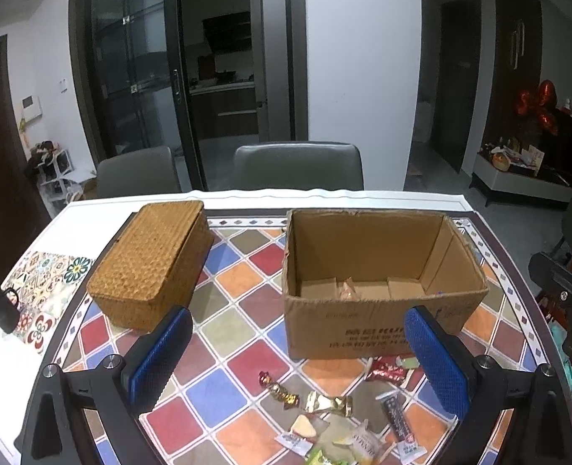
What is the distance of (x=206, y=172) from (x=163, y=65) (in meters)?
1.327

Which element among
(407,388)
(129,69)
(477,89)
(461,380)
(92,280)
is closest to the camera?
(461,380)

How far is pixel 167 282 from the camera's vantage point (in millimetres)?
343

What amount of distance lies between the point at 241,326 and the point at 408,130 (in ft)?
4.392

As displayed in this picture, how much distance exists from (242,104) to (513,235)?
328.0 cm

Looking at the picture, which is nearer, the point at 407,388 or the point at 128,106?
the point at 407,388

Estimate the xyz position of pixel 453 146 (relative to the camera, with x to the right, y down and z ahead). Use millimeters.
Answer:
(1933, -1008, 2415)

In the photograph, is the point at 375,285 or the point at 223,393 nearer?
the point at 223,393

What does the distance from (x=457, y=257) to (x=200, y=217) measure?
1.433ft

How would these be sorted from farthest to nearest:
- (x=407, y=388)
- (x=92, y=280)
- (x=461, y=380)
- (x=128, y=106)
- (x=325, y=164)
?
1. (x=128, y=106)
2. (x=325, y=164)
3. (x=92, y=280)
4. (x=407, y=388)
5. (x=461, y=380)

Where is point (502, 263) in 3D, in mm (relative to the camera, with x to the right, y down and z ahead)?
(474, 68, 415)

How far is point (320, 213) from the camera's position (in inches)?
13.38

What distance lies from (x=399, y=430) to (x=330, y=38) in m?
1.402

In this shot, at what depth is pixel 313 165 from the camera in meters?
0.692

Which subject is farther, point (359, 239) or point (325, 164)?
point (325, 164)

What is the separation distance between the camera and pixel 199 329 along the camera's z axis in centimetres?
37.2

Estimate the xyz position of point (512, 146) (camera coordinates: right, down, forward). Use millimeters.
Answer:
(2148, -832, 1653)

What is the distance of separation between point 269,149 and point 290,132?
78.7 centimetres

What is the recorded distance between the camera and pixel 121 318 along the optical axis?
1.133 ft

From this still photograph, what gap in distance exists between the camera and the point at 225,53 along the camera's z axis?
2.816 meters

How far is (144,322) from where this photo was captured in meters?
0.345

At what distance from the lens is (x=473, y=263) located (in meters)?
0.250

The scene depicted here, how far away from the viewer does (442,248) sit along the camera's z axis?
0.331m
